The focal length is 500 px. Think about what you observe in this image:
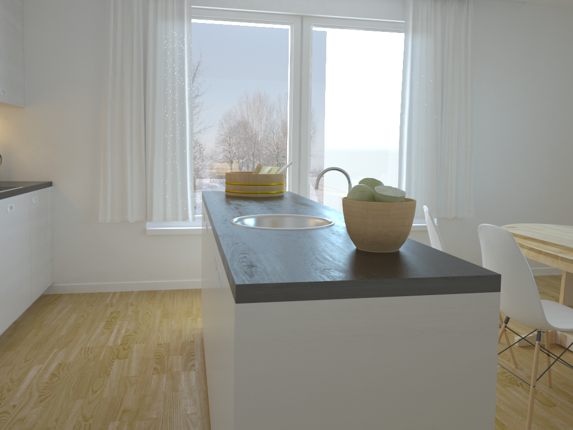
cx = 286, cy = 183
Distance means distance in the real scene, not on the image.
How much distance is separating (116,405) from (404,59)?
3.71 m

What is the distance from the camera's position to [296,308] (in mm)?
1030

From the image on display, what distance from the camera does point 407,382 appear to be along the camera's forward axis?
1.09 meters

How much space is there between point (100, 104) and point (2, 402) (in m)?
2.48

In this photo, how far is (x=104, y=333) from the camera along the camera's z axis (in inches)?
130

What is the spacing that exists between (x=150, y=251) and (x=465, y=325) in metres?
3.58

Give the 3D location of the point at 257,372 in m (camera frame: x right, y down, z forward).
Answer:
(-0.06, 0.39, 1.02)

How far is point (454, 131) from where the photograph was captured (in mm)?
4716

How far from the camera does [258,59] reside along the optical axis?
4482mm

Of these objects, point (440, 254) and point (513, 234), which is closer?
point (440, 254)

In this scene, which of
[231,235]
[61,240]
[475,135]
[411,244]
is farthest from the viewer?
[475,135]

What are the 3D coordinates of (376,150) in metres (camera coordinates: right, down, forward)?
(0.87, -0.32, 4.76)

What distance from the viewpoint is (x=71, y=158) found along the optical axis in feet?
13.6

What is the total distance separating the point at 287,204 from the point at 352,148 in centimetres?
228

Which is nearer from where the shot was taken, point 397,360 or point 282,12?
point 397,360

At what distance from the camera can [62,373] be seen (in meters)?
2.69

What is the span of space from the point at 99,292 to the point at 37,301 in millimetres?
477

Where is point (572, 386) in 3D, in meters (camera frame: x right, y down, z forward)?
(1.53, 1.08, 2.64)

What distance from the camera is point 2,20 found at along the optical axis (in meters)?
3.55

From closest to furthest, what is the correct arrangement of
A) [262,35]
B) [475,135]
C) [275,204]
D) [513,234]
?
[275,204]
[513,234]
[262,35]
[475,135]

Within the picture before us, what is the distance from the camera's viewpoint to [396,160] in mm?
4804

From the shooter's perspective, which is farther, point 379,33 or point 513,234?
point 379,33

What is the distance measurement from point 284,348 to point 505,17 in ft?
15.7
